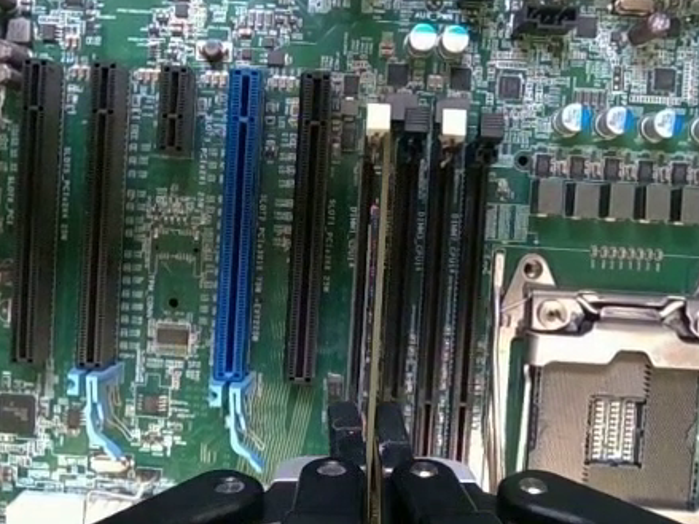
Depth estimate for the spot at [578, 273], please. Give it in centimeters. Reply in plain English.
From where the picture was taken, the spot at [578, 273] is about 19.1 cm away.
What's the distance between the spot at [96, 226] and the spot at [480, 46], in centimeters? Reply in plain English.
The estimated distance from the spot at [480, 46] to the spot at [96, 226] is 12.5 cm.
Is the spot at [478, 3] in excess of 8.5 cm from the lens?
Yes.
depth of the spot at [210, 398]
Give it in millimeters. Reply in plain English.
The spot at [210, 398] has a depth from the camera of 176 mm.
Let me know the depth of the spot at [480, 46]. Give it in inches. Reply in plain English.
The range from the camera to the spot at [480, 46] is 7.4 in.
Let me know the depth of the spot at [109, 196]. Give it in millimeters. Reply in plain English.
The distance between the lens and the spot at [109, 196] is 180 mm.
